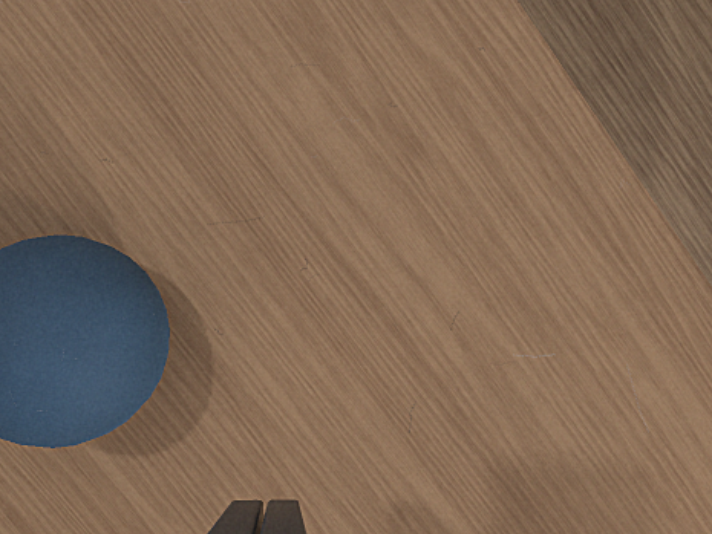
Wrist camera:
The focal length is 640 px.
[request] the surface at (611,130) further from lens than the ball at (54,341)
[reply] Yes
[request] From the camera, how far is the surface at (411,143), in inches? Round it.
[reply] 9
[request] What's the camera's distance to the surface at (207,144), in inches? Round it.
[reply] 9
